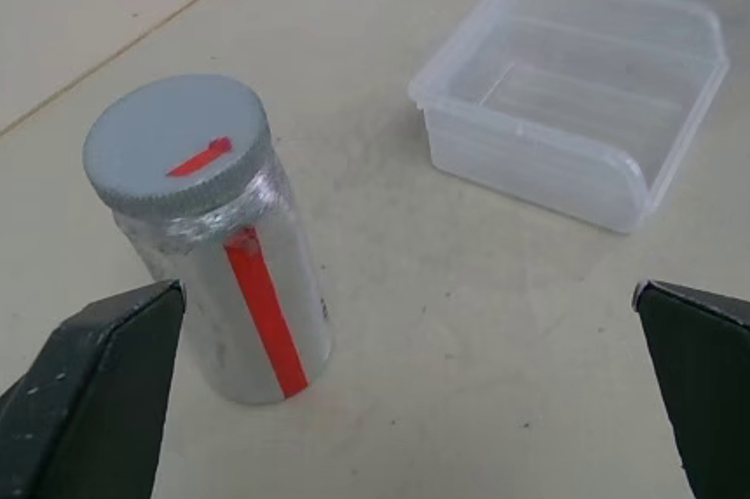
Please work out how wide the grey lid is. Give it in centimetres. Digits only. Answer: 4.9
